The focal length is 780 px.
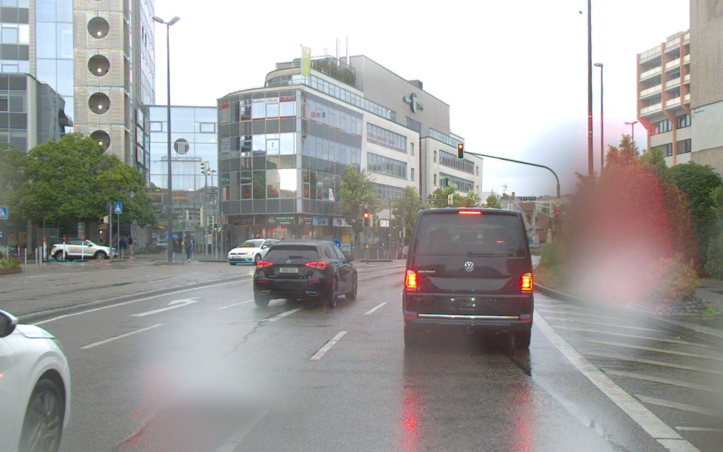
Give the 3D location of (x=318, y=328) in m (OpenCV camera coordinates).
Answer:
(-0.74, 1.68, 13.44)

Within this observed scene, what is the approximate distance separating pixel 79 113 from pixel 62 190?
11888mm

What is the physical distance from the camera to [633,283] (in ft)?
54.9

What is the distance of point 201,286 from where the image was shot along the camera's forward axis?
2446 centimetres

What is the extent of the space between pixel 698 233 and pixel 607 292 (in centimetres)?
1088

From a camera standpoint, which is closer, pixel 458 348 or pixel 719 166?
pixel 458 348

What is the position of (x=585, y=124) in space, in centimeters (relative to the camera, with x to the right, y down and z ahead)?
(892, -385, 3087)

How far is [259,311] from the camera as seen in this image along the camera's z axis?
16.4 meters

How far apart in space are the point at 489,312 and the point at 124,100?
73.0 metres

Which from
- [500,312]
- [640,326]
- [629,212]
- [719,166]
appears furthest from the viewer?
[719,166]

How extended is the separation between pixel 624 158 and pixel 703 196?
11.0 meters

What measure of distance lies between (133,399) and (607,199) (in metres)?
14.0

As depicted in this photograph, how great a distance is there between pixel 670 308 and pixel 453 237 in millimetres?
6657

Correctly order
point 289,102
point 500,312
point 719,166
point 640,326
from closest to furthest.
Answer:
point 500,312, point 640,326, point 719,166, point 289,102

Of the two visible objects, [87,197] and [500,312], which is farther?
[87,197]

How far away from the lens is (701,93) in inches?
1212

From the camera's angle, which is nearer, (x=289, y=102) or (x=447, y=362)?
(x=447, y=362)

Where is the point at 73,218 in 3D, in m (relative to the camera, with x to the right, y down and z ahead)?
(-25.91, -0.63, 71.55)

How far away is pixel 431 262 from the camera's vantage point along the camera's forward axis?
1066 cm

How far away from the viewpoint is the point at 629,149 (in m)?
18.4

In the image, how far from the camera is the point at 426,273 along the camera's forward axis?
10.6 meters

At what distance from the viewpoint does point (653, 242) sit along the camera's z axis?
17.6 metres

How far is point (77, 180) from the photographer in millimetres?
69618
